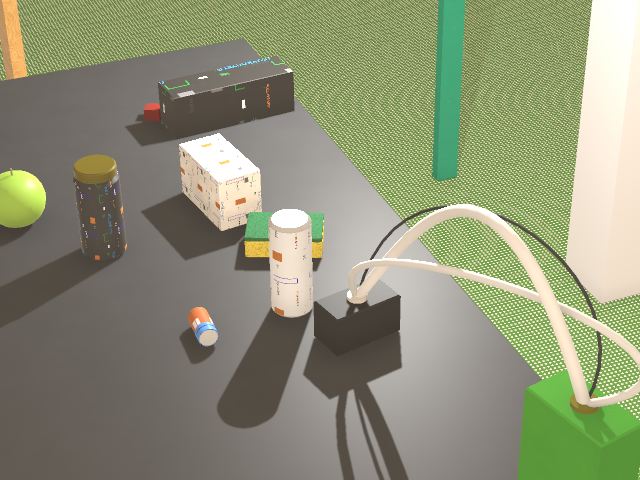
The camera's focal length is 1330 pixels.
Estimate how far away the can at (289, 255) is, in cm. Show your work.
Actual size: about 13.9 cm
Opposite edges: (289, 209), (291, 317)
Size in pixels = sqrt((291 - 289)^2 + (317 - 209)^2) = 108 px
Distance = focal length * actual size / size in pixels = 1330 * 13.9 / 108 = 171.2 cm
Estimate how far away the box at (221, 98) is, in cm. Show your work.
Actual size: about 21.9 cm
Opposite edges: (160, 112), (293, 82)
Size in pixels = sqrt((293 - 160)^2 + (112 - 82)^2) = 136 px
Distance = focal length * actual size / size in pixels = 1330 * 21.9 / 136 = 214.2 cm
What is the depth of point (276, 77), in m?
2.122
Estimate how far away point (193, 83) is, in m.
2.098
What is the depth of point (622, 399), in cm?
125.9
